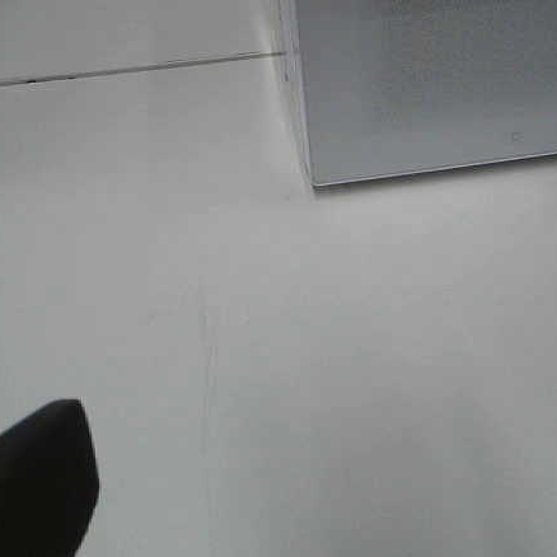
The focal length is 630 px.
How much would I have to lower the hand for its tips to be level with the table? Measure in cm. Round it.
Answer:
25 cm
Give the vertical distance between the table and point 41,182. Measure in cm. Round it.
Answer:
0 cm
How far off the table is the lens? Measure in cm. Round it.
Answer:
36 cm
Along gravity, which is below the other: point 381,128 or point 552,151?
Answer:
point 552,151
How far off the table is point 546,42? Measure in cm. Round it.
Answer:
12 cm
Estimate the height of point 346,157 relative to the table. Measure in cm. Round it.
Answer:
5 cm
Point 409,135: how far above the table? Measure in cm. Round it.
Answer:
6 cm
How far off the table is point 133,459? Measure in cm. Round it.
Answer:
0 cm
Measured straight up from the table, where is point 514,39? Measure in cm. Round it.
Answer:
13 cm
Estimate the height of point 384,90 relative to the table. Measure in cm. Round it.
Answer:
10 cm
